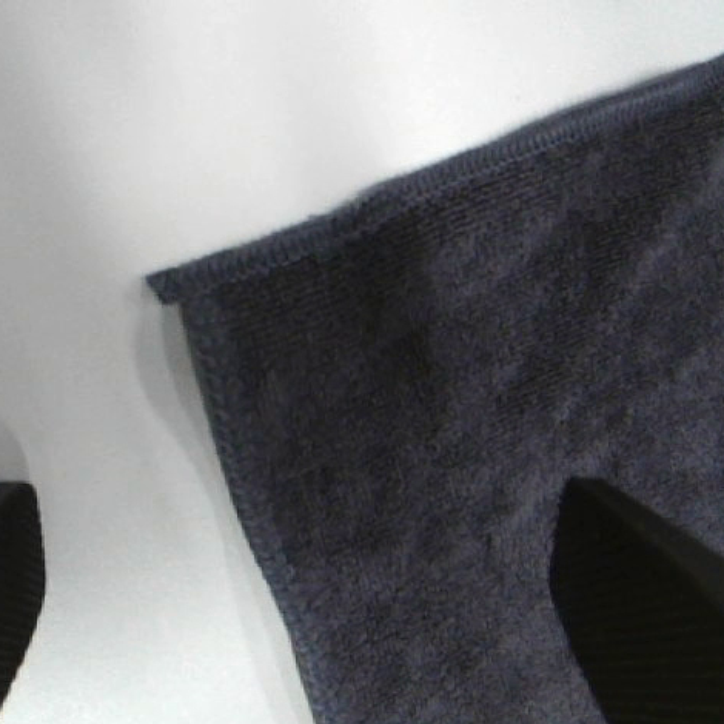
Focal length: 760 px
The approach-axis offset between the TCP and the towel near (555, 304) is 6 centimeters.
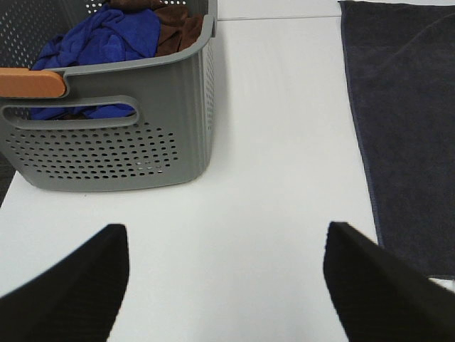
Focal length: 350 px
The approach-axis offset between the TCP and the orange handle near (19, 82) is 19 centimeters.
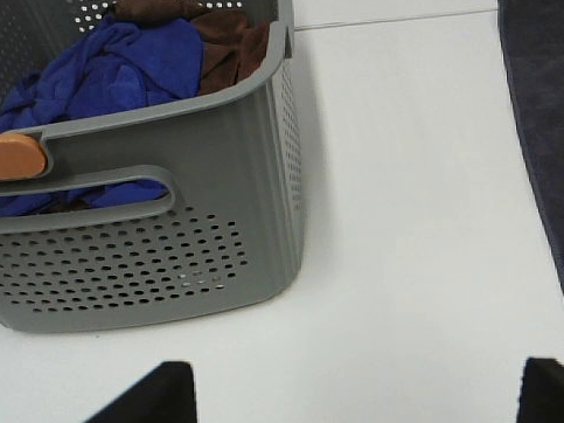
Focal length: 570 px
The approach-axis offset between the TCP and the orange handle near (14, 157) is 18 centimeters.
